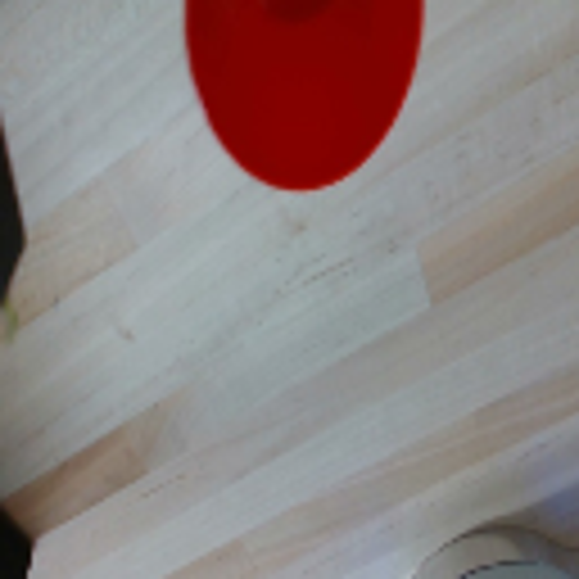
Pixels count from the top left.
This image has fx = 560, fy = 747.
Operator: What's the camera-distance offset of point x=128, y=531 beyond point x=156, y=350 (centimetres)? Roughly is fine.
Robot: 6 centimetres
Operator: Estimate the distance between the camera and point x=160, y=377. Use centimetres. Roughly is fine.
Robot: 33 centimetres
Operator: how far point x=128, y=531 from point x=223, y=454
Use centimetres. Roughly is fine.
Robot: 8 centimetres
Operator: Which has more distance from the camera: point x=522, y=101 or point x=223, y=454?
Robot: point x=223, y=454
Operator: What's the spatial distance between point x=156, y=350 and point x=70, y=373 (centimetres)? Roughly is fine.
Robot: 5 centimetres
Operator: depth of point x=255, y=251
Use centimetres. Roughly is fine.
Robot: 30 centimetres
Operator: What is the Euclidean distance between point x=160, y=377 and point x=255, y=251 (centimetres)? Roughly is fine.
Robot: 9 centimetres
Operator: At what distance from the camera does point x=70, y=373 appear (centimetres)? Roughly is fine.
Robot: 33 centimetres
